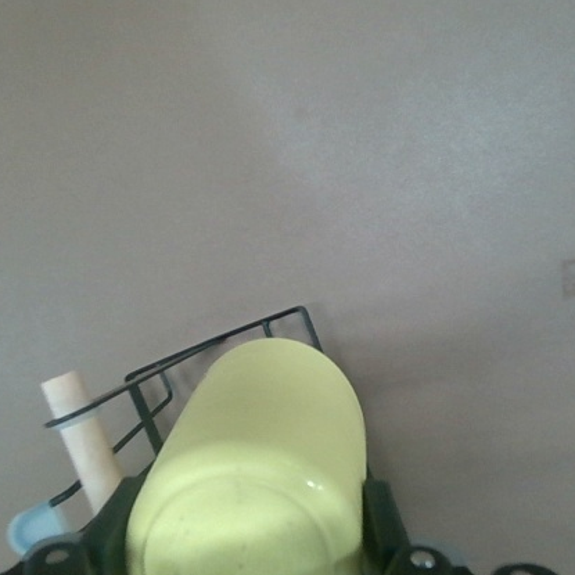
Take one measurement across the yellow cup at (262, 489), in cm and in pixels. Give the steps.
Physical size ≈ 5.4 cm
Endpoints: (143, 489), (360, 489)
Apparent size = 360 - 143 = 217 px
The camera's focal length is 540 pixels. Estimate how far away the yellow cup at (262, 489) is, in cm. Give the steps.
Depth = focal length · physical size / apparent size = 540 · 5.4 / 217 = 13.4 cm
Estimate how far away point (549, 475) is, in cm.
33.0
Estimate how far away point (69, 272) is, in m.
0.37
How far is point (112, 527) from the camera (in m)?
0.13
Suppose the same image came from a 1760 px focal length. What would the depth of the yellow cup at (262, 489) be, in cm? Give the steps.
Depth = focal length · physical size / apparent size = 1760 · 5.4 / 217 = 43.8 cm
